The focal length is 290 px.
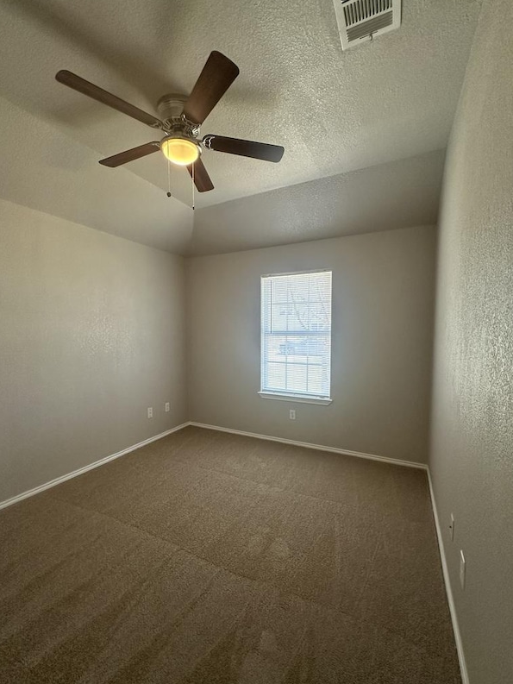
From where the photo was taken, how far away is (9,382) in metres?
2.45

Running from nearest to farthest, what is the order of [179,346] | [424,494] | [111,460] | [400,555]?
1. [400,555]
2. [424,494]
3. [111,460]
4. [179,346]

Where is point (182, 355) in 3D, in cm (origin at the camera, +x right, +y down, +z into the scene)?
(-111, 21, 432)

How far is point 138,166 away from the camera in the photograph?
2470mm

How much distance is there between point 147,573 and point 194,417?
8.89 feet

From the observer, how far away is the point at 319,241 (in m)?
3.51

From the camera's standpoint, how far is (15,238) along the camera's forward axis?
2.49 metres

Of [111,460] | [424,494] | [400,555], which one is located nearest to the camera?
[400,555]

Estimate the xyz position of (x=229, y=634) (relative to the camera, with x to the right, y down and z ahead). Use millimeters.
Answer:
(-129, 1405, 1359)

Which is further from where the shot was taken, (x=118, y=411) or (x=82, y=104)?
(x=118, y=411)

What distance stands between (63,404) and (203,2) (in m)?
3.09

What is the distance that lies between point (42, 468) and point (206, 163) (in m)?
3.08

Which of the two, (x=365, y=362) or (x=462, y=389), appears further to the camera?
(x=365, y=362)

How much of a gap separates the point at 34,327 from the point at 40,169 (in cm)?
130

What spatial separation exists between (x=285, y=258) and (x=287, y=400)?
71.1 inches

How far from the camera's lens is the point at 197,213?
3.39 m

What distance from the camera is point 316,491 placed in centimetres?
264

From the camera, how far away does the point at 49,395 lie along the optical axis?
2729mm

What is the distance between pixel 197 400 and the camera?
435 cm

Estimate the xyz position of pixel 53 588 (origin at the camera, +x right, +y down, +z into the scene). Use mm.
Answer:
(-1148, 1399, 1596)

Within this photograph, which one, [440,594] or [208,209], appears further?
[208,209]

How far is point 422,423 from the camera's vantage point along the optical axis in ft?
10.0

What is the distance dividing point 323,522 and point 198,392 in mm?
2611
